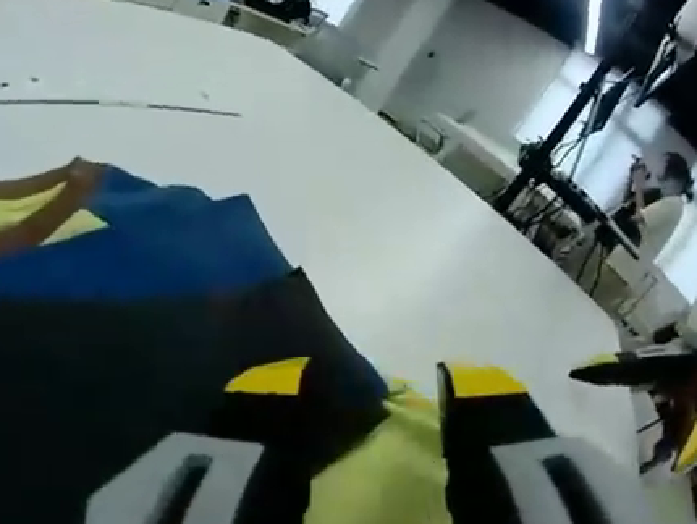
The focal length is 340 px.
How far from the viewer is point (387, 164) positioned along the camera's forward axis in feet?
1.470

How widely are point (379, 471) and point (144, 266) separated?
0.137m

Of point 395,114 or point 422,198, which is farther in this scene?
point 395,114

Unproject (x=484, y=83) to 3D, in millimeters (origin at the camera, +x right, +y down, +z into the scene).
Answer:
(1809, -2363, 3852)

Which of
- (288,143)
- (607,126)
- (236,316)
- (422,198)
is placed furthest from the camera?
(607,126)

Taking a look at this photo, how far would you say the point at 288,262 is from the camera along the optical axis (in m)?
0.191

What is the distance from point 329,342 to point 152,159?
0.170 meters

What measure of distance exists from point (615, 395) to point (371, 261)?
0.321 m

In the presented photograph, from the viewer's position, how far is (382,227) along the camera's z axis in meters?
0.297

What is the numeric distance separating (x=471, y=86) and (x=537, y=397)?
4703mm

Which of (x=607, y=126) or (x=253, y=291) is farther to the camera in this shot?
(x=607, y=126)

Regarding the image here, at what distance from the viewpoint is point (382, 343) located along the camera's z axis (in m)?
0.190

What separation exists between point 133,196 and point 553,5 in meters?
4.840

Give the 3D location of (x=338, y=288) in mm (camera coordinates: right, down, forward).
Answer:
(-6, 16, 208)

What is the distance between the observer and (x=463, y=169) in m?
2.160

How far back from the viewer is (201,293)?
14.8cm

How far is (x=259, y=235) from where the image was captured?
0.195 meters

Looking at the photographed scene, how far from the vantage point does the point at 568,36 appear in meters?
3.068

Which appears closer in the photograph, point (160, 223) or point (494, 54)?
point (160, 223)

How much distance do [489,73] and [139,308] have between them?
191.45 inches

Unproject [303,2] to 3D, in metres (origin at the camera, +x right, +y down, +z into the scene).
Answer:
(-0.581, -2.920, 3.047)

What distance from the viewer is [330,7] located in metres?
4.098

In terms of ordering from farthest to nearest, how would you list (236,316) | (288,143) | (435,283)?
(288,143), (435,283), (236,316)
